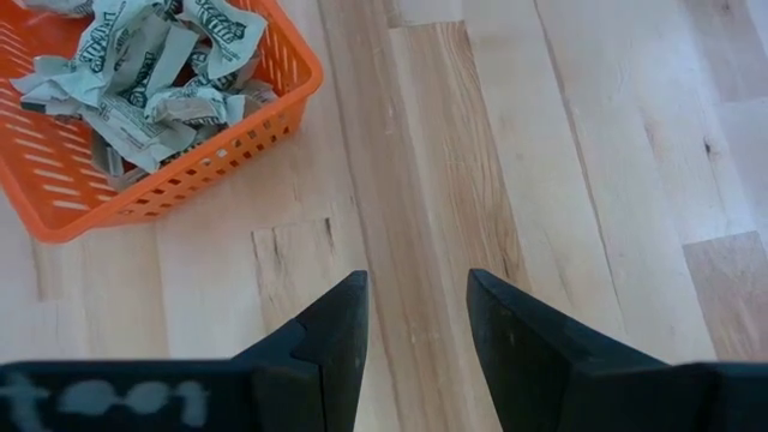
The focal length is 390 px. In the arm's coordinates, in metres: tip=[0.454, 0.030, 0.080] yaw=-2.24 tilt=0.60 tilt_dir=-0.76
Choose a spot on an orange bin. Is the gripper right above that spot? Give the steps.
Orange bin: at (65, 202)
Where the gripper would land: (398, 301)
Error right in the image ≈ -0.128 m
Error up in the image ≈ 0.034 m
Image right, in the arm's axes = (cos(yaw), sin(yaw)) = (cos(-2.24), sin(-2.24)) = (-0.620, -0.784)
Image up, in the arm's axes = (-sin(yaw), cos(yaw)) = (0.784, -0.620)
Move = error right × image right + error up × image up = -0.128 × (-0.620, -0.784) + 0.034 × (0.784, -0.620) = (0.106, 0.079) m
Target = tip + move = (0.454, 0.030) + (0.106, 0.079) = (0.560, 0.109) m
Length of the move = √(0.106² + 0.079²) = 0.132 m
Lined up (within 0.02 m)? 0.132 ≥ 0.02, so no
